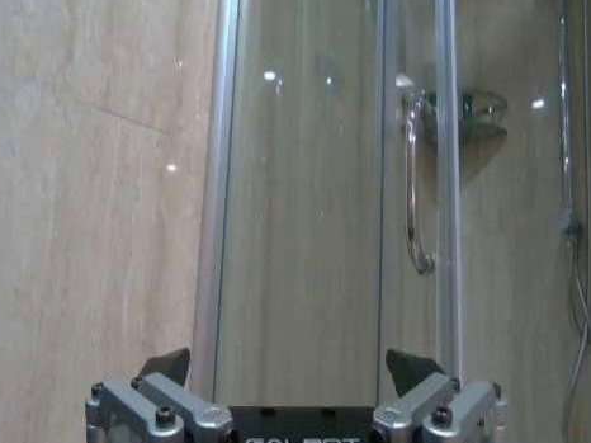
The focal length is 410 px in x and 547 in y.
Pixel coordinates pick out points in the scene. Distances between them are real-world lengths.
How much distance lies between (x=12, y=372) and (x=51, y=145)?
0.264m

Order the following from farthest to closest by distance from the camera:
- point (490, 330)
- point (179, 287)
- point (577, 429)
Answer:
point (490, 330), point (577, 429), point (179, 287)

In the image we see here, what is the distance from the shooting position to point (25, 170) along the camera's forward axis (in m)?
0.602

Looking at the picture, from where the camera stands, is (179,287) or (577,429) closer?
(179,287)

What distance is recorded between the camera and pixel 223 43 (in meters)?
0.848

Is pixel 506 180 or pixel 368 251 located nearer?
pixel 368 251

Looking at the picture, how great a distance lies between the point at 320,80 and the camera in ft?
2.194

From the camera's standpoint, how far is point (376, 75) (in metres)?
0.580

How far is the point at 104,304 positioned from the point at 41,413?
0.492 ft

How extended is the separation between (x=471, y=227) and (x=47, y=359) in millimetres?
1168

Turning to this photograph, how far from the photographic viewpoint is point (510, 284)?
1215 millimetres

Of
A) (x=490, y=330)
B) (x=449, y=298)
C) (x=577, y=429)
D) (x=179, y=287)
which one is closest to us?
(x=449, y=298)

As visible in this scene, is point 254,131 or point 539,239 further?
point 539,239

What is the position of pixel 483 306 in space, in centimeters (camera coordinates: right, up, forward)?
(56.1, -18.9, 125.7)

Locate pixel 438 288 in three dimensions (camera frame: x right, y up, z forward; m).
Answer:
(0.170, -0.060, 0.500)

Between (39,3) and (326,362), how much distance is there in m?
0.612

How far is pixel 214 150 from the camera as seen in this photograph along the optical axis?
81.4 cm

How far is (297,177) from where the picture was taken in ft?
2.213

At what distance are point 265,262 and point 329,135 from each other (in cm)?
19.2

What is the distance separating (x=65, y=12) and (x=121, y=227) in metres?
0.282

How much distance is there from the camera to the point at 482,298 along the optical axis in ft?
4.146

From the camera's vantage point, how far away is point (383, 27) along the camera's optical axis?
58.1 cm

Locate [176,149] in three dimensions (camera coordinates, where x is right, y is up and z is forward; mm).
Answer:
(-226, 105, 777)
